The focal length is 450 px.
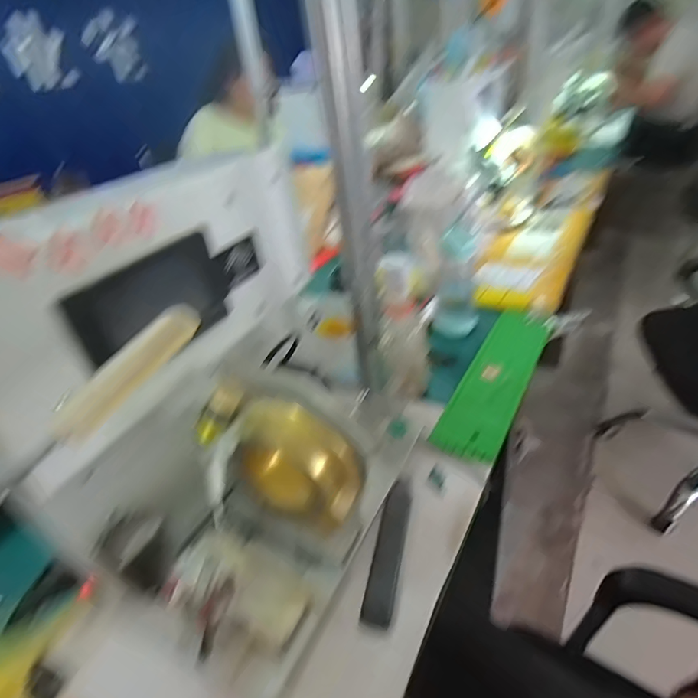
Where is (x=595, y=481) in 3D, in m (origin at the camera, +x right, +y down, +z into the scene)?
(0.765, 0.411, 1.405)

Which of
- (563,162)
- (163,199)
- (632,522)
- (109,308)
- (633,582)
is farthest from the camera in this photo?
(563,162)

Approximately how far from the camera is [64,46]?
2.04 meters

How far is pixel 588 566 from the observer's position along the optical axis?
1.21 m

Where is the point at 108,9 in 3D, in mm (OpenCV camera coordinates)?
(-1133, -1598, 2134)

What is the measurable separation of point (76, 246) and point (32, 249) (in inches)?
0.97

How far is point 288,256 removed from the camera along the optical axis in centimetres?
49.4

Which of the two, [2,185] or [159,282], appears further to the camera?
[2,185]

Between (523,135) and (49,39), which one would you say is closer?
(523,135)

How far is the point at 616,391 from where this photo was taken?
1.88m

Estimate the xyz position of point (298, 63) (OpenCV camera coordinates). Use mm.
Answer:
(-169, -946, 1504)

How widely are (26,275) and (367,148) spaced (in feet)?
4.91

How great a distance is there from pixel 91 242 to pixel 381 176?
146.7 centimetres

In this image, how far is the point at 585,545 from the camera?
1.26 m

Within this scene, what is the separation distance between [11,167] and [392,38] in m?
1.68

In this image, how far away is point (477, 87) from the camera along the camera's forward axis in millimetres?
1066

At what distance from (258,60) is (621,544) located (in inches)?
69.02

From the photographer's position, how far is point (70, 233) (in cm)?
29.0

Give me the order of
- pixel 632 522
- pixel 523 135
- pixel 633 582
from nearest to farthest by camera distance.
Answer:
pixel 633 582 → pixel 523 135 → pixel 632 522

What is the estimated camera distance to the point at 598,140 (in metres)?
1.90

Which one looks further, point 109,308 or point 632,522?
point 632,522

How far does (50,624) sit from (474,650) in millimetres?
455

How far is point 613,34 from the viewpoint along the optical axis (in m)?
2.19
